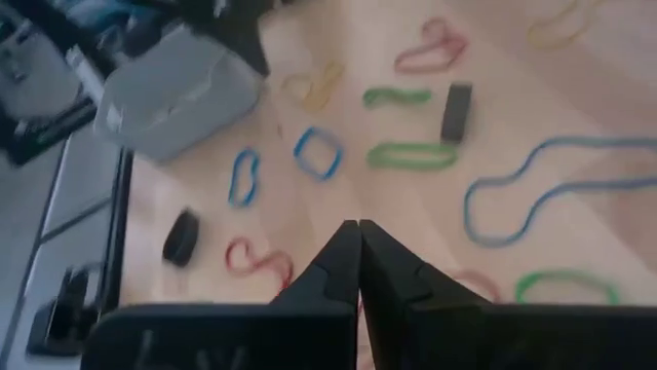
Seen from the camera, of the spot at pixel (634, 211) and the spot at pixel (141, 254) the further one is the spot at pixel (141, 254).
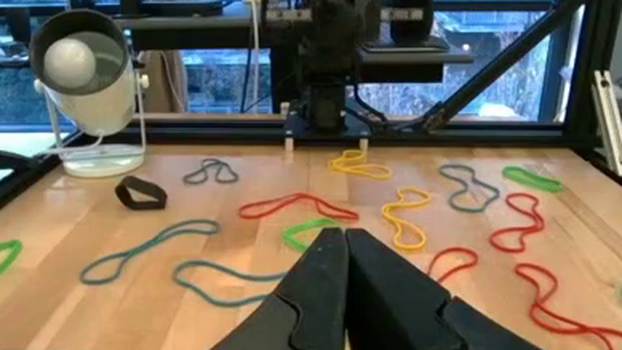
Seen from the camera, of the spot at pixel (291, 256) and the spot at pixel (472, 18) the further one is the spot at pixel (472, 18).
